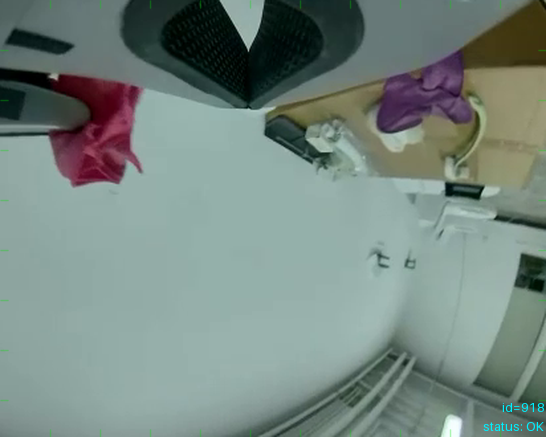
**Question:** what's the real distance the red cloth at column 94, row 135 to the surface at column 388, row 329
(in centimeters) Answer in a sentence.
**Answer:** That's roughly 351.7 cm.

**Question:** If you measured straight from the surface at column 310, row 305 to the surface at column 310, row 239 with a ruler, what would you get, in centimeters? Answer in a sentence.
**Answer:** I get 42.0 cm.

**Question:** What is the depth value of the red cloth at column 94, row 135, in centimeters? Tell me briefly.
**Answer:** About 10.1 cm from the camera.

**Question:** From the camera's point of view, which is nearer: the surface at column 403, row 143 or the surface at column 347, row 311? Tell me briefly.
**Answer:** The surface at column 403, row 143, I think.

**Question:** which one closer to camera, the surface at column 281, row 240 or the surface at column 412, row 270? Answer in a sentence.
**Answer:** The surface at column 281, row 240 is the nearer one.

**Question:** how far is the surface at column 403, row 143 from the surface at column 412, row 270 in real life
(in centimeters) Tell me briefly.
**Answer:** Around 299.0 cm.

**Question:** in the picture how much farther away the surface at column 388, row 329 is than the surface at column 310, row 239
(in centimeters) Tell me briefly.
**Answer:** By about 160.0 cm.

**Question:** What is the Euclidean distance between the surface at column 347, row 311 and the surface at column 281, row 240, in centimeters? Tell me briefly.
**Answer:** Best guess: 103.7 cm.

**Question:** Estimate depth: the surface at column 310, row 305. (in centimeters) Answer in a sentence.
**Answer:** Its depth is about 111.2 cm.

